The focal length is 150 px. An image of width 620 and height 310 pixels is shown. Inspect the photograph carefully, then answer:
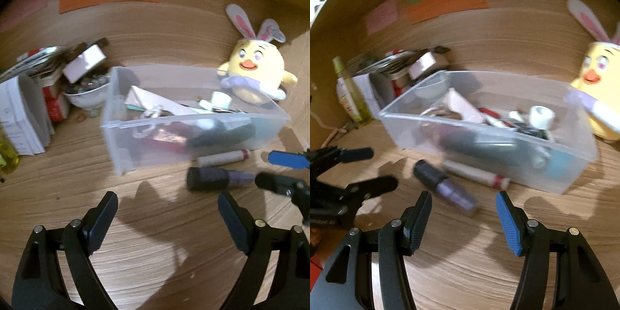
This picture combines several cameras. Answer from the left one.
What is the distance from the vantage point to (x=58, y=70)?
0.582ft

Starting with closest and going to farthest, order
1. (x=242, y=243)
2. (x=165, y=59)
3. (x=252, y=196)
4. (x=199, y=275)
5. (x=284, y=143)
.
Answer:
1. (x=242, y=243)
2. (x=199, y=275)
3. (x=252, y=196)
4. (x=284, y=143)
5. (x=165, y=59)

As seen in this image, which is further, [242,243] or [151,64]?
[151,64]

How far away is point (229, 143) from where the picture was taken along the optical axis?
0.171m

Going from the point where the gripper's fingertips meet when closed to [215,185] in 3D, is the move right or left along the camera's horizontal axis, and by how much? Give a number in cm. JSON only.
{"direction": "right", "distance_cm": 5.4}

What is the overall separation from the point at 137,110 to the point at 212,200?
0.186 meters

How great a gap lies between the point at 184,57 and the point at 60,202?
0.382 meters

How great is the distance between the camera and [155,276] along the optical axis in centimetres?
10.1

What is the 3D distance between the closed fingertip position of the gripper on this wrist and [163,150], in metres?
0.046

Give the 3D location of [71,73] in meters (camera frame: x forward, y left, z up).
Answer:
(0.190, 0.145, 0.136)

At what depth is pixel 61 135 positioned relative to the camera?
21.6 cm

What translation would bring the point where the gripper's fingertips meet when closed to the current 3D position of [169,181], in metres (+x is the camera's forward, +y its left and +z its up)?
(0.038, -0.006, 0.003)

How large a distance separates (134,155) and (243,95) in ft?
0.855

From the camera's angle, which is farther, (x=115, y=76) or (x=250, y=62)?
(x=250, y=62)

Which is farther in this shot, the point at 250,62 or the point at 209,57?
the point at 209,57

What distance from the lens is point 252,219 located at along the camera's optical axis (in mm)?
67

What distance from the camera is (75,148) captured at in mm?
196

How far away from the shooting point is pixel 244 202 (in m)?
0.147

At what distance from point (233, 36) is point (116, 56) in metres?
0.319

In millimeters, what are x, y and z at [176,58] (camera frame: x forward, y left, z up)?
(298, -47, 235)

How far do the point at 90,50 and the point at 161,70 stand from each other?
0.426 feet

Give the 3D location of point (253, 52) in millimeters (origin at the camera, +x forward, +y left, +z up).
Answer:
(211, -215, 233)

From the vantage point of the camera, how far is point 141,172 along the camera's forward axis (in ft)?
0.573

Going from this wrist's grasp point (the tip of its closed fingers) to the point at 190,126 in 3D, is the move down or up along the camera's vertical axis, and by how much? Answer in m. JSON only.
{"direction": "up", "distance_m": 0.061}

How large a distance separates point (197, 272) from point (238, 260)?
4.6cm

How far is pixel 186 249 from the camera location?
0.118m

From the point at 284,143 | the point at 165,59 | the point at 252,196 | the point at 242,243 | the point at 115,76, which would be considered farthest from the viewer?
the point at 165,59
